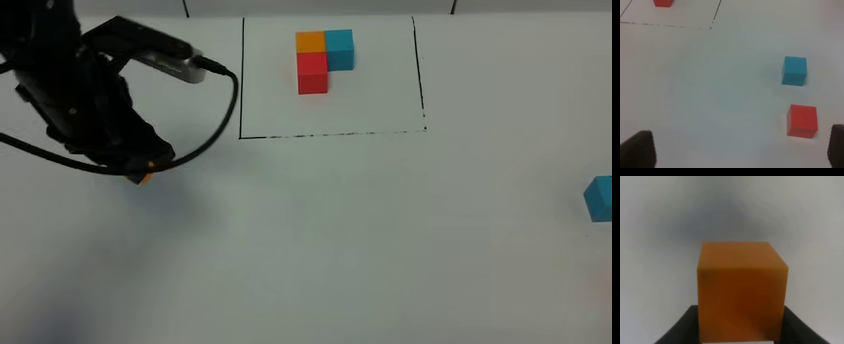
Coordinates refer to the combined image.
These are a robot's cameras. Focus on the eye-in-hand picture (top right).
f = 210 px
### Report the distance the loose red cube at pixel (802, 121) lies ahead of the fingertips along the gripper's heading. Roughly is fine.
19 cm

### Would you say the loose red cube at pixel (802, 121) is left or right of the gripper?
right

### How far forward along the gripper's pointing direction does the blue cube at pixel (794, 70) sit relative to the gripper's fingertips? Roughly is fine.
27 cm

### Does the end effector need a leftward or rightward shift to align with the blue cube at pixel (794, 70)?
right

